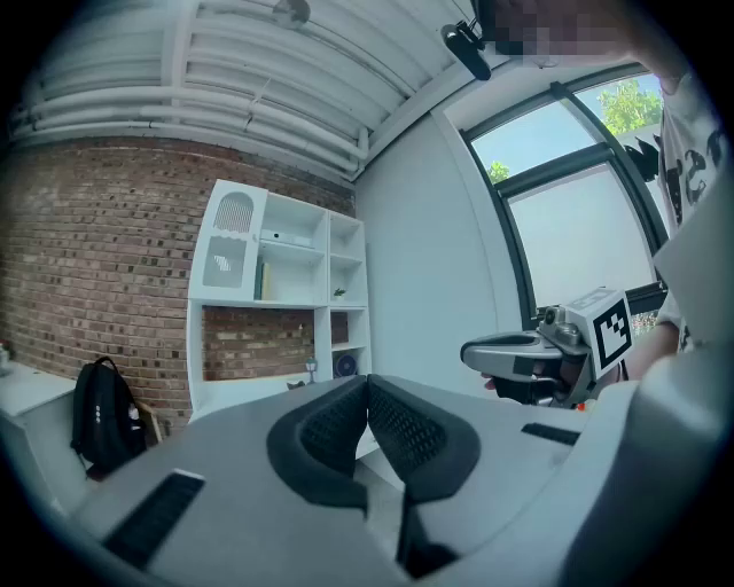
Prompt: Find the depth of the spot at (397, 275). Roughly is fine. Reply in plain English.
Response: Along the camera's viewing axis, the spot at (397, 275) is 123 cm out.

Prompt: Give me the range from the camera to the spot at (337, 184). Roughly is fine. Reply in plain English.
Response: From where the picture was taken, the spot at (337, 184) is about 169 cm away.

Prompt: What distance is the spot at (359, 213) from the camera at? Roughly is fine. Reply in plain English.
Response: The spot at (359, 213) sits 168 cm from the camera.

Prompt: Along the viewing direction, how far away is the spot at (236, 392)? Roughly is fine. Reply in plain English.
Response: The estimated depth of the spot at (236, 392) from the camera is 80 cm.

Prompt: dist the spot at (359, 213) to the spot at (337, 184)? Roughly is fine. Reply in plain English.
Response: Going straight from the spot at (359, 213) to the spot at (337, 184) covers 44 cm.

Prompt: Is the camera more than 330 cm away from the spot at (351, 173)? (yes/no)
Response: No

